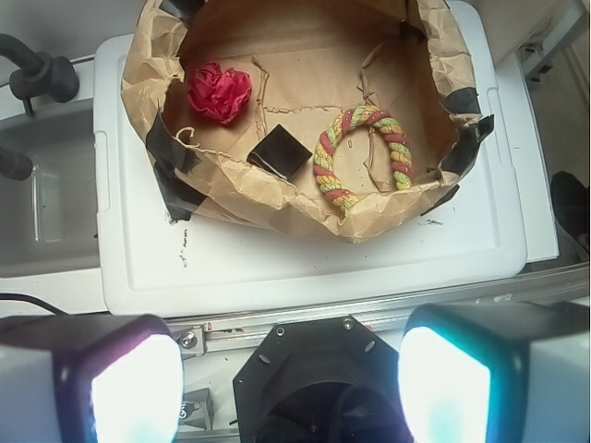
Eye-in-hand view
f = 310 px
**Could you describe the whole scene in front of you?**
I'm looking down at an open brown paper bag with black tape on it, resting on a white plastic surface. Inside it are a crumpled red ball, a dark square object and a ring of multicoloured rope. My gripper is at the bottom of the view, and there is a grey basin-like container on the left.

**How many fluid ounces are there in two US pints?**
Two US pints contain 32 US fluid ounces.

**Are the camera and the spot at pixel (293,83) separated by more than 14 centimetres?**
yep

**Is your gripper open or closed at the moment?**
It's open.

**I want to know how far the black box at (281,153) is from the camera. No need to be exact.**
Around 25 centimetres.

**Along the viewing direction, how far away is the spot at pixel (242,65)? No need to be exact.**
Depth: 27 centimetres.

**Is the spot at pixel (261,60) less than 51 centimetres from the camera?**
yep

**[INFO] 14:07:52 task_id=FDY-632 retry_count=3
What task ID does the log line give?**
The task ID is FDY-632.

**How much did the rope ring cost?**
I can't tell its price.

